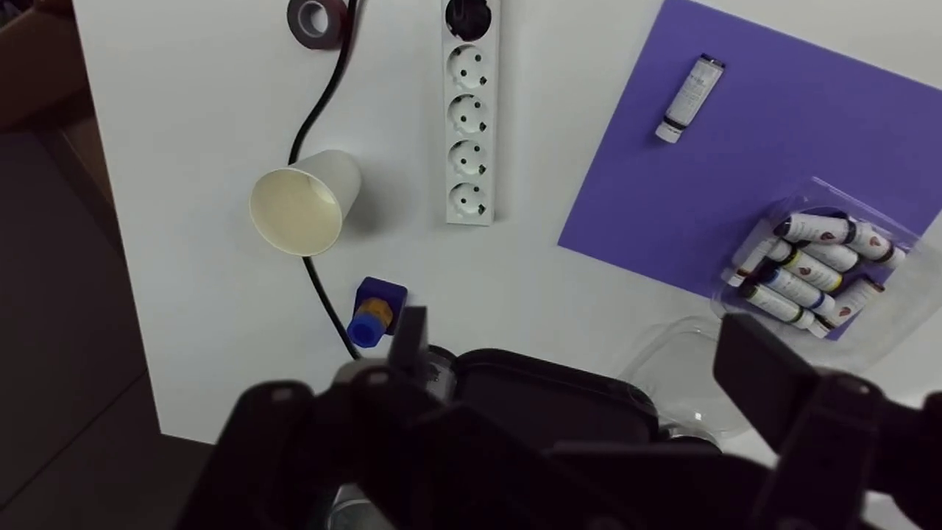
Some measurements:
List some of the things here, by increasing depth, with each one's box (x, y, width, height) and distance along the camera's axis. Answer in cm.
white power strip: [442, 0, 58, 226]; 46.5 cm
purple paper sheet: [559, 0, 383, 297]; 50.0 cm
white paper cup: [250, 150, 111, 106]; 51.5 cm
blue pneumatic fitting: [347, 277, 61, 71]; 62.6 cm
black plastic tray: [451, 349, 207, 101]; 65.1 cm
clear plastic container: [620, 178, 322, 261]; 65.6 cm
clear plastic lid: [619, 317, 130, 122]; 65.7 cm

